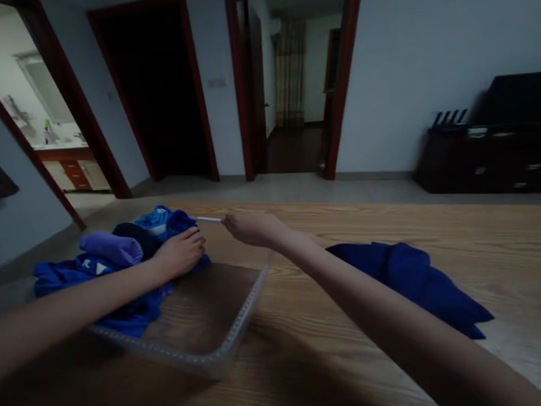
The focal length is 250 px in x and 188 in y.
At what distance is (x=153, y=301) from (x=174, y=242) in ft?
0.45

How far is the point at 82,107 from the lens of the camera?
2.05 meters

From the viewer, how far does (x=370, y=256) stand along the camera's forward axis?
485 millimetres

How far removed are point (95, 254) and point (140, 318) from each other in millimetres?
149

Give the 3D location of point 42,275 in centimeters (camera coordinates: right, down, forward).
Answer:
(-30.3, 12.8, 28.1)

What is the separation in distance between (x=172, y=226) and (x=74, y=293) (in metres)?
0.23

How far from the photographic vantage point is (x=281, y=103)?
6.25 metres

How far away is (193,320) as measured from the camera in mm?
388

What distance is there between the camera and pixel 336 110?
237.6 cm

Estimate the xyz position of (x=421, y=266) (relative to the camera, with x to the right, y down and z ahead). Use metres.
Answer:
(0.239, 0.138, 0.447)

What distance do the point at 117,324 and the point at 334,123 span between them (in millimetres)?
2571

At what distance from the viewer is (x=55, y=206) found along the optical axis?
179.3 cm

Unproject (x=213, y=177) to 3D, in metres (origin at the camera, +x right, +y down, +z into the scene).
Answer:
(-0.692, -0.402, 2.962)

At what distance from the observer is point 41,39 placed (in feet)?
5.44

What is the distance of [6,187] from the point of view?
1.34 metres

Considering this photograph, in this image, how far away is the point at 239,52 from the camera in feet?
7.04
